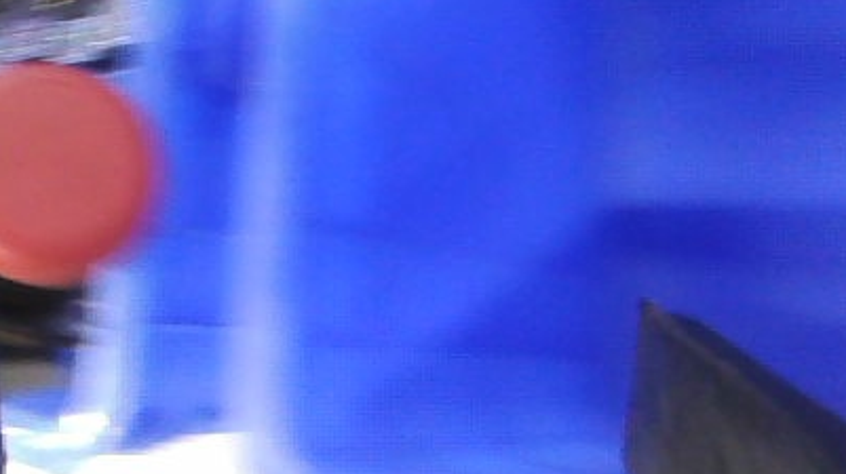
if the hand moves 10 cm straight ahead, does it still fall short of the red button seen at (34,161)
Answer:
No.
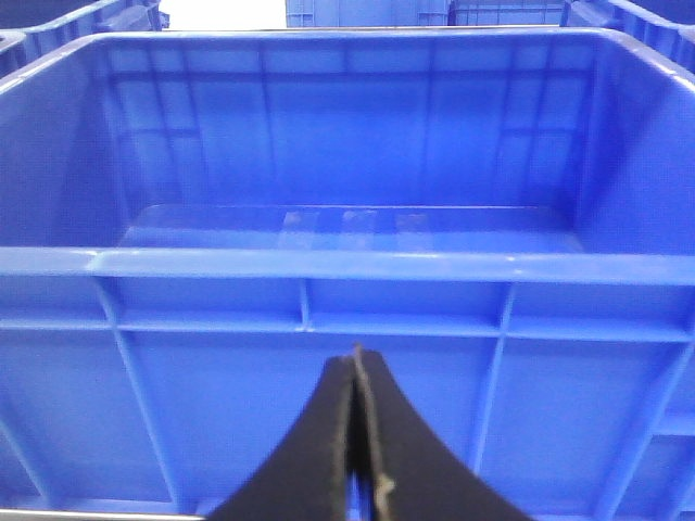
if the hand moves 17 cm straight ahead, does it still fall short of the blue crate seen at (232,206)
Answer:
Yes.
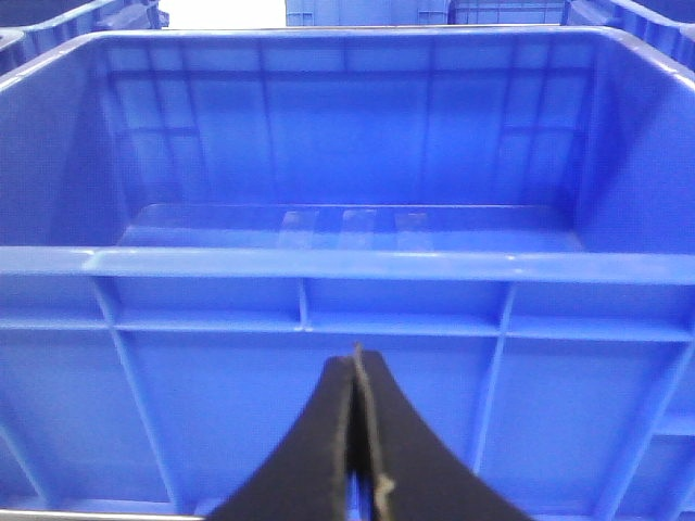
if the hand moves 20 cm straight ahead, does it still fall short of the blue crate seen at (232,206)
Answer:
Yes.
